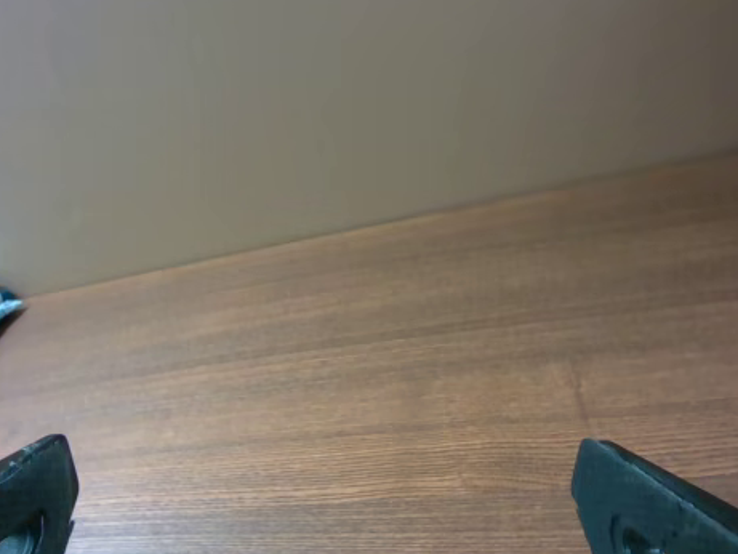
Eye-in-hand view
Q: Depth estimate for pixel (x=240, y=122), please. Tell me briefly.
A: It's 57.4cm away.
Q: Which one is deeper in the image, pixel (x=66, y=71) or pixel (x=385, y=474)? Tell me briefly.
A: pixel (x=66, y=71)
Q: Could you figure out which of pixel (x=572, y=314) and pixel (x=260, y=281) is farther away? Tell me briefly.
A: Pixel (x=260, y=281) is the farther one.
Q: Can you tell how far pixel (x=543, y=487) is from the camera? Tell me briefly.
A: Roughly 28.9cm.
Q: What is the distance between pixel (x=580, y=272) and pixel (x=260, y=281), measured point to point? Tell me briefly.
A: Somewhere around 33.3cm.
Q: How far from the camera would you say pixel (x=580, y=272) is? Tell me briefly.
A: Estimated at 45.0cm.
